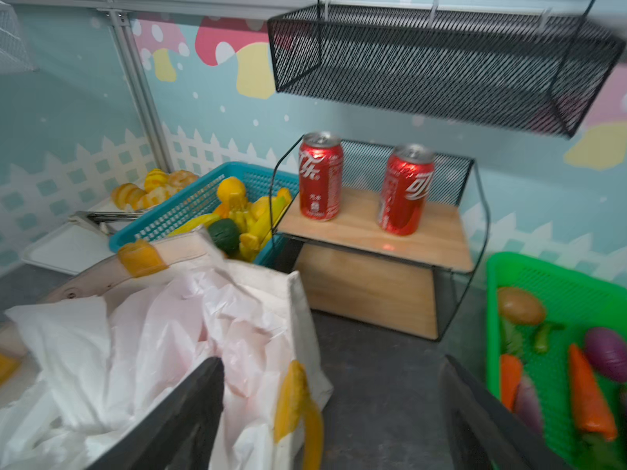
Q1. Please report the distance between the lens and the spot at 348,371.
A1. 414 mm

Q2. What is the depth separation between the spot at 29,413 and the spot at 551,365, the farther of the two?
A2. 198 mm

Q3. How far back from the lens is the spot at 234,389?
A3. 211 mm

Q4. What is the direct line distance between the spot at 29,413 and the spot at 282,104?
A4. 558 mm

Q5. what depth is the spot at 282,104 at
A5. 582 mm

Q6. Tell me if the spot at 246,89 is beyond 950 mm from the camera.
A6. no

